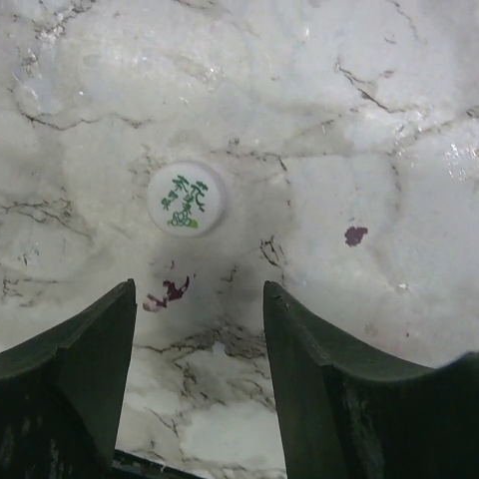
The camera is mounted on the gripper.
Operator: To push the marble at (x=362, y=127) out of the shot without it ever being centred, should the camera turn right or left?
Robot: Left.
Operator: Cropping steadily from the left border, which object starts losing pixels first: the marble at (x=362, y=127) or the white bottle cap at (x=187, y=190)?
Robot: The white bottle cap.
